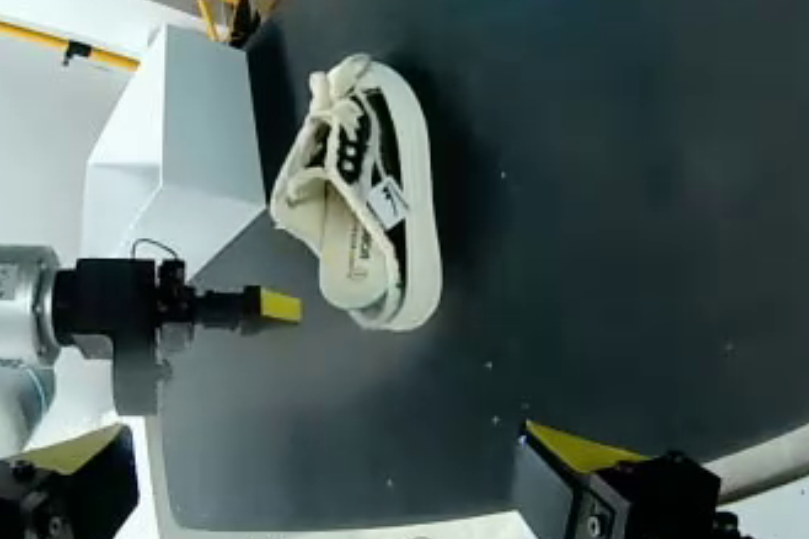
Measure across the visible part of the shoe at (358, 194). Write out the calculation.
True size ≈ 13.8 cm
Opposite edges: (271, 204), (432, 187)
Size in the image = √((432 - 271)² + (204 - 187)²) = 162 px
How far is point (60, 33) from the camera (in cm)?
202.4
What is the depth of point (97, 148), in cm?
87.1
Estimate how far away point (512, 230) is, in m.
0.371
